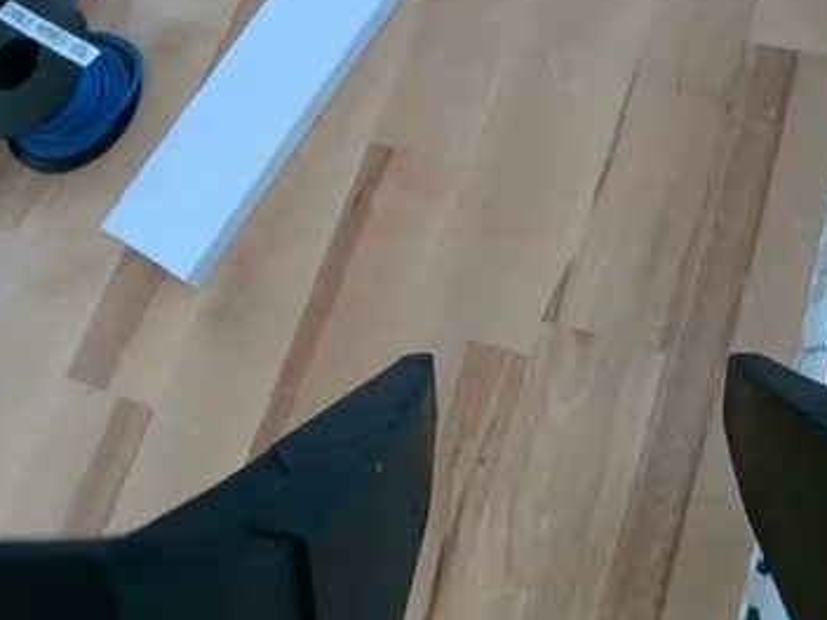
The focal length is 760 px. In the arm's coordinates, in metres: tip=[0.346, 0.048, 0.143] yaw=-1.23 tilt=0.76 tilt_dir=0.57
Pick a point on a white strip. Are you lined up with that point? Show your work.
White strip: pixel (203, 182)
Going straight down, the gripper lands at: (654, 491)
Gap right in the image ≈ -0.171 m
Gap up in the image ≈ 0.121 m
Image right, in the arm's axes = (cos(yaw), sin(yaw)) = (cos(-1.23), sin(-1.23)) = (0.334, -0.942)
Image up, in the arm's axes = (-sin(yaw), cos(yaw)) = (0.942, 0.334)
Move = gap right × image right + gap up × image up = -0.171 × (0.334, -0.942) + 0.121 × (0.942, 0.334) = (0.057, 0.201) m
Target = tip + move = (0.346, 0.048) + (0.057, 0.201) = (0.403, 0.249) m
Length of the move = √(0.057² + 0.201²) = 0.209 m
Lined up (within 0.02 m)? 0.209 ≥ 0.02, so no
